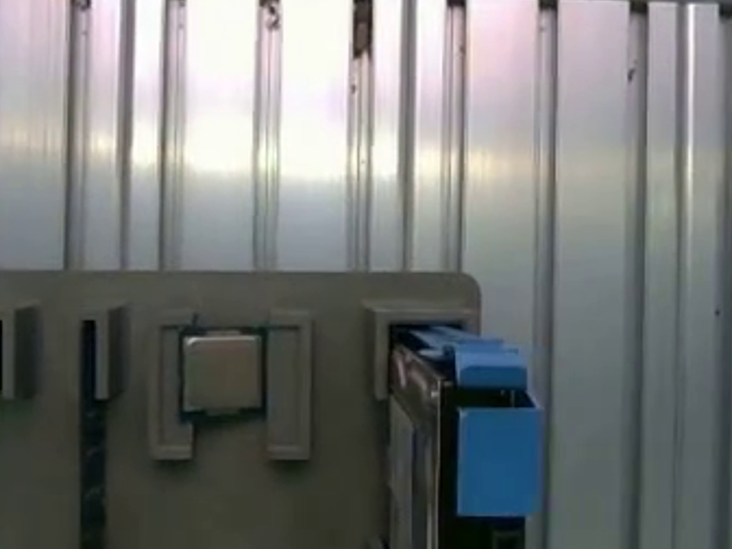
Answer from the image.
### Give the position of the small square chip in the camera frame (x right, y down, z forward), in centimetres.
(-5.0, 4.6, 34.8)

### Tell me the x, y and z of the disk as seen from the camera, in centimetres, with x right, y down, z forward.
(2.7, 4.2, 20.8)

